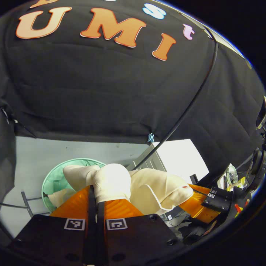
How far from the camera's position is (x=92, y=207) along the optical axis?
0.282 feet

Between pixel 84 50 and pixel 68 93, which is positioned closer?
pixel 84 50

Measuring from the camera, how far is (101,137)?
1293 mm

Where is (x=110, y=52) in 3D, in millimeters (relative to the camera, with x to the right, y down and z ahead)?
(-91, -576, 580)

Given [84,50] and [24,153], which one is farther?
[24,153]

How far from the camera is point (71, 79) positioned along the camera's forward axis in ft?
2.082

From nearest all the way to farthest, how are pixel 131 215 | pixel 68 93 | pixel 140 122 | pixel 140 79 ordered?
pixel 131 215 < pixel 68 93 < pixel 140 79 < pixel 140 122

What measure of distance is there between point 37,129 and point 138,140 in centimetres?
126.0

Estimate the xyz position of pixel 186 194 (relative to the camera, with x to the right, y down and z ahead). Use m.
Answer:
(0.097, 0.109, 0.155)

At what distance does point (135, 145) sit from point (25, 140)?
142.0 cm

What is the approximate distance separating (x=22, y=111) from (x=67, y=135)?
0.555 metres

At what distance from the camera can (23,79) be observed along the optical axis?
0.458 meters

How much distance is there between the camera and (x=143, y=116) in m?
1.209

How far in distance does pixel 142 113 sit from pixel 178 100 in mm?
445

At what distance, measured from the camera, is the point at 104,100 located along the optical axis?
0.884 m

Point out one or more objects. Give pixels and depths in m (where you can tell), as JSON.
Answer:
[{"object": "floor", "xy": [67, 151], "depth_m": 1.075}, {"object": "cream garment", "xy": [144, 186]}, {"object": "round green mesh hamper", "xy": [57, 177]}]

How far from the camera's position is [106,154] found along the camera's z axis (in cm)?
133.1

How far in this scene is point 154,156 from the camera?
2.494 feet
